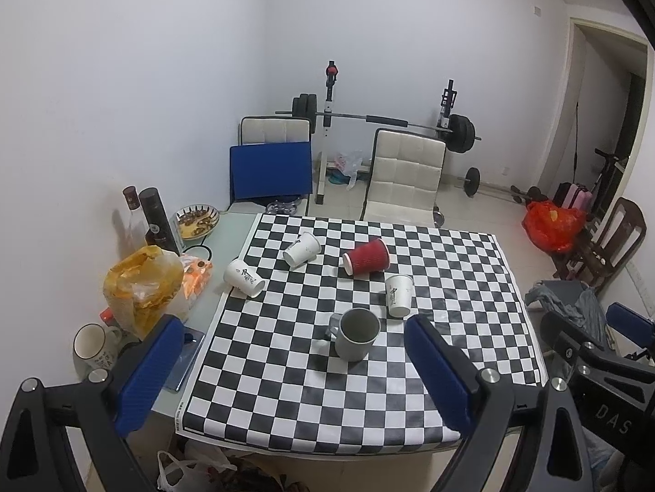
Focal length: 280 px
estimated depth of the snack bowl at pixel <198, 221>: 91.0 centimetres.
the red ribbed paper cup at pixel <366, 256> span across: 8.3 centimetres.
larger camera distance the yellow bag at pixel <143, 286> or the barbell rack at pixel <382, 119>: The barbell rack.
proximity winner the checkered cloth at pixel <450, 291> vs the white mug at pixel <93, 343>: The white mug.
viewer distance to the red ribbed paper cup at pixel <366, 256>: 71.6 centimetres.
